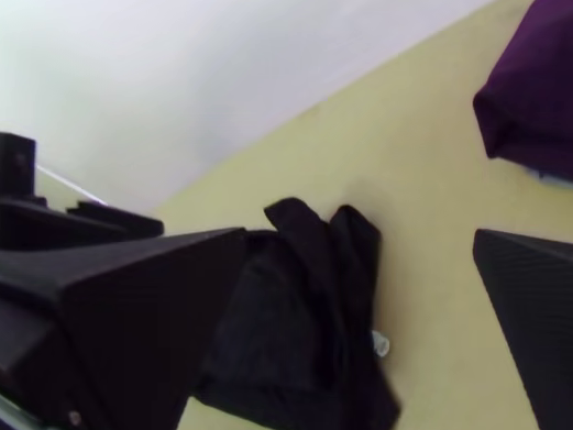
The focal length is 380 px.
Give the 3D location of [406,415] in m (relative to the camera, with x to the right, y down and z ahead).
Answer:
(0.087, 0.169, 0.269)

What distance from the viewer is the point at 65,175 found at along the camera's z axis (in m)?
1.087

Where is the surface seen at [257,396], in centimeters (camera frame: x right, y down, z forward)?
(-4.1, 20.9, 40.0)

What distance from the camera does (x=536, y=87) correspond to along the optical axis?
0.197 m

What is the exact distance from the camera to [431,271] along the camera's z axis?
0.983ft

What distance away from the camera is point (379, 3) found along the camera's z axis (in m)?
0.472

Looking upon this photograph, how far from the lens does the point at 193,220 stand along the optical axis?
68.0 centimetres

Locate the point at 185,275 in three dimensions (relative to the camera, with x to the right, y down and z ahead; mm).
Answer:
(-22, 14, 81)

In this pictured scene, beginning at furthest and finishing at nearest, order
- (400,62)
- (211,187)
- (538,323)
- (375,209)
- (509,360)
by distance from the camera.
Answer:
(211,187)
(400,62)
(375,209)
(509,360)
(538,323)

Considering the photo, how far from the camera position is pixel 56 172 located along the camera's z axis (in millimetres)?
1081

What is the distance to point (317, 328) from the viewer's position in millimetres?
332

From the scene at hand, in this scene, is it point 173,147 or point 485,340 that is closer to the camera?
point 485,340

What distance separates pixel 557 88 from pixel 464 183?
126 mm

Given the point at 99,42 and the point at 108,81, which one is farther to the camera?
the point at 108,81

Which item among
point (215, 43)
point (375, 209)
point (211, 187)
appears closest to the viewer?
point (375, 209)

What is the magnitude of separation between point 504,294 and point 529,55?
8.02 inches

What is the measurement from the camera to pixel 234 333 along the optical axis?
0.453 meters

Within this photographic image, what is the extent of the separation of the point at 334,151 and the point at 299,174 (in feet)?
0.200

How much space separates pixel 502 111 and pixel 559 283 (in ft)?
0.666

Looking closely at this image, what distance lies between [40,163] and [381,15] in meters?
1.130

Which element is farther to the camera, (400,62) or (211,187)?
(211,187)

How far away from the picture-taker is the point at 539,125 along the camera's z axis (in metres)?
0.202

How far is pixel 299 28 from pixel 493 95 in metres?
0.399
